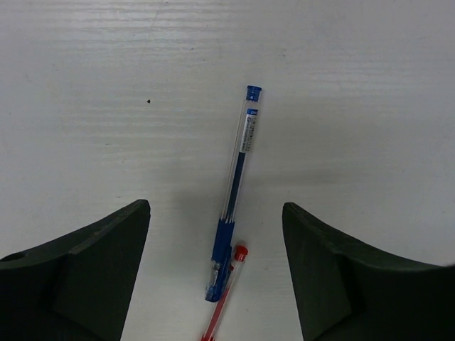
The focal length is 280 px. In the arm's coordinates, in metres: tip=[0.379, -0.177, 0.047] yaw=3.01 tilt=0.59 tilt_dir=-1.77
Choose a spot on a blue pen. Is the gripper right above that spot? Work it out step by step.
Blue pen: at (234, 177)
Where the gripper would land: (214, 190)
Offset right in the picture ≈ 0.012 m
Offset up in the picture ≈ 0.009 m
Picture right, in the arm's axes = (cos(yaw), sin(yaw)) = (cos(3.01), sin(3.01)) = (-0.991, 0.131)
Picture up, in the arm's axes = (-sin(yaw), cos(yaw)) = (-0.131, -0.991)
Move = offset right · picture right + offset up · picture up = 0.012 · (-0.991, 0.131) + 0.009 · (-0.131, -0.991) = (-0.013, -0.007) m
Goal = tip + move = (0.379, -0.177) + (-0.013, -0.007) = (0.366, -0.184) m
Distance to move = √((-0.013)² + (-0.007)²) = 0.015 m
Lined up (within 0.02 m)? 0.015 < 0.02, so yes
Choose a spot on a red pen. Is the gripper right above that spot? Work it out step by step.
Red pen: at (229, 288)
Where the gripper would land: (214, 190)
Offset right in the picture ≈ 0.010 m
Offset up in the picture ≈ -0.074 m
Picture right, in the arm's axes = (cos(yaw), sin(yaw)) = (cos(3.01), sin(3.01)) = (-0.991, 0.131)
Picture up, in the arm's axes = (-sin(yaw), cos(yaw)) = (-0.131, -0.991)
Move = offset right · picture right + offset up · picture up = 0.010 · (-0.991, 0.131) + (-0.074) · (-0.131, -0.991) = (0.000, 0.075) m
Goal = tip + move = (0.379, -0.177) + (0.000, 0.075) = (0.379, -0.102) m
Distance to move = √(0.000² + 0.075²) = 0.075 m
Lined up (within 0.02 m)? 0.075 ≥ 0.02, so no
